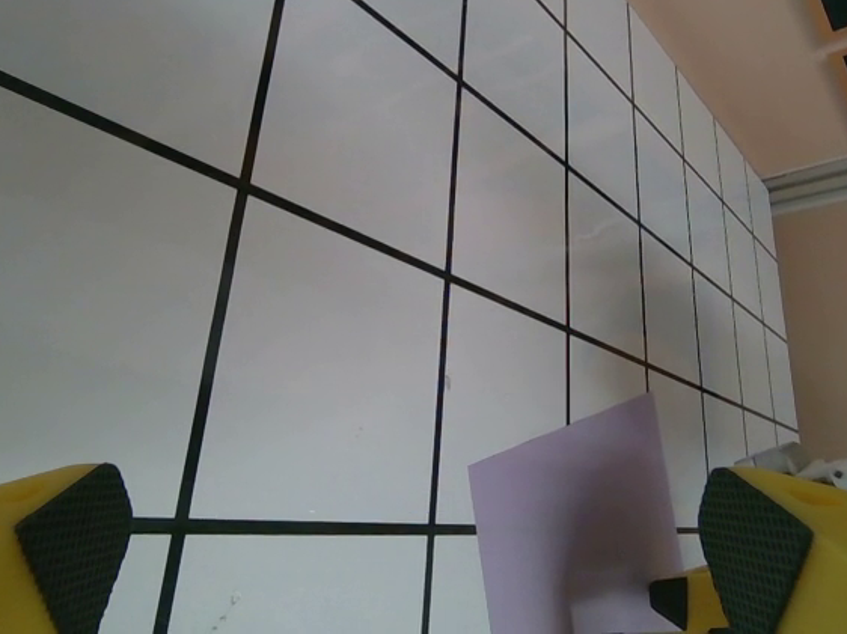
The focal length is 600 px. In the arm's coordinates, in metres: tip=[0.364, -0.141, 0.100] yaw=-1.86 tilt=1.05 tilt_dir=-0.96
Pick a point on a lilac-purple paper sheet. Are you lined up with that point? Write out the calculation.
Lilac-purple paper sheet: pixel (574, 509)
Spot straight below the gripper: (153, 476)
Offset right in the picture ≈ 0.215 m
Offset up in the picture ≈ -0.022 m
Picture right, in the arm's axes = (cos(yaw), sin(yaw)) = (cos(-1.86), sin(-1.86)) = (-0.285, -0.958)
Picture up, in the arm's axes = (-sin(yaw), cos(yaw)) = (0.958, -0.285)
Move = offset right × picture right + offset up × picture up = 0.215 × (-0.285, -0.958) + (-0.022) × (0.958, -0.285) = (-0.082, -0.200) m
Goal = tip + move = (0.364, -0.141) + (-0.082, -0.200) = (0.282, -0.341) m
Distance to move = √((-0.082)² + (-0.200)²) = 0.216 m
Lined up (within 0.02 m)? 0.216 ≥ 0.02, so no
